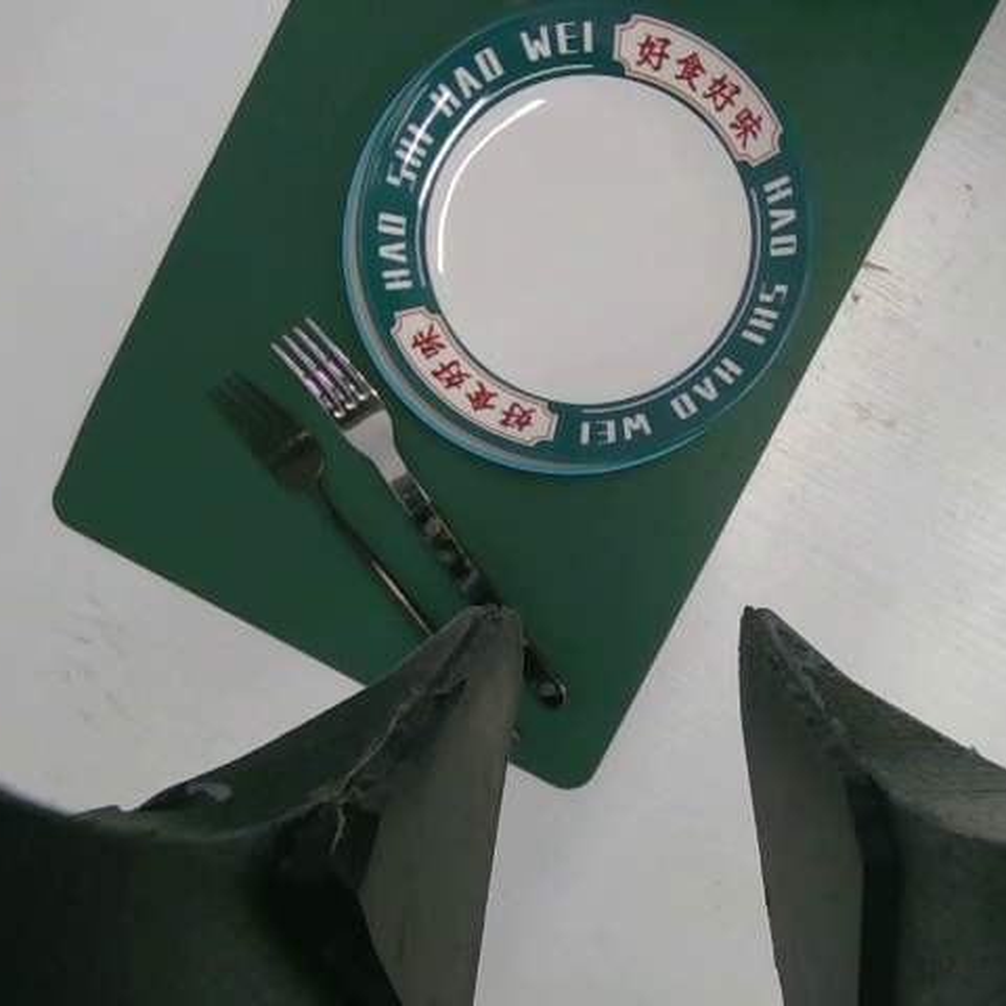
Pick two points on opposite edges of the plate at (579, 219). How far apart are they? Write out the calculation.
True span ≈ 20.7 cm
Edges: (344, 239), (810, 239)
Span in the image = 810 - 344 = 466 px
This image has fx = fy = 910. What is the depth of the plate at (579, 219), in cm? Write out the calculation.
Depth = focal length · true span / span in the image = 910 · 20.7 / 466 = 40.4 cm
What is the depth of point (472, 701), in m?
0.111
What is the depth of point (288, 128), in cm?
41.8
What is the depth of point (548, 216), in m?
0.412
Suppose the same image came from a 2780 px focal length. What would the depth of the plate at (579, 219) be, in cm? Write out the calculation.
Depth = focal length · true span / span in the image = 2780 · 20.7 / 466 = 123.5 cm
